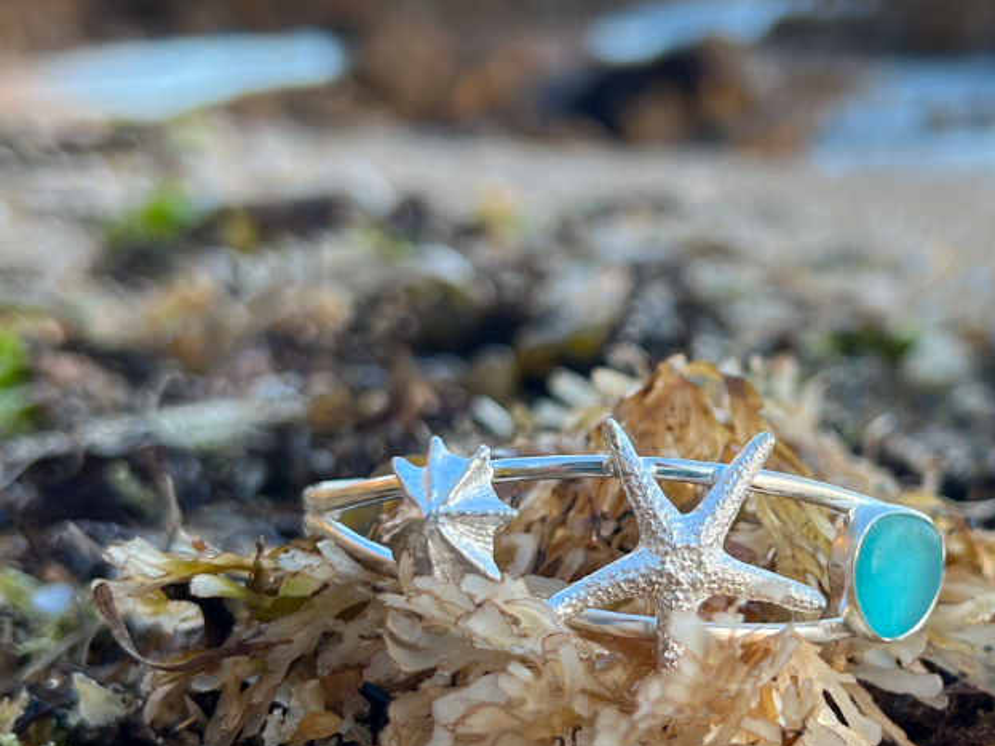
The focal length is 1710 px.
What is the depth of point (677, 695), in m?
0.149
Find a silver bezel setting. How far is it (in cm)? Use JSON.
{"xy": [850, 561], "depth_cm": 16.5}
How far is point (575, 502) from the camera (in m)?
0.186
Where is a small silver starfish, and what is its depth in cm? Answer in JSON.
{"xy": [681, 547], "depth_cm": 16.3}
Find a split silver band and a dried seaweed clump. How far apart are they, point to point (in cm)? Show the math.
Split silver band: pixel (682, 472), depth ~ 17.4 cm
Dried seaweed clump: pixel (610, 694), depth ~ 15.6 cm
Difference in the image plane ~ 2.1 cm
Depth difference = 17.4 - 15.6 = 1.8 cm
Total distance = sqrt(difference in the image plane**2 + depth difference**2) = sqrt(2.1**2 + 1.8**2) = 2.8 cm
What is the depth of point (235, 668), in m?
0.168
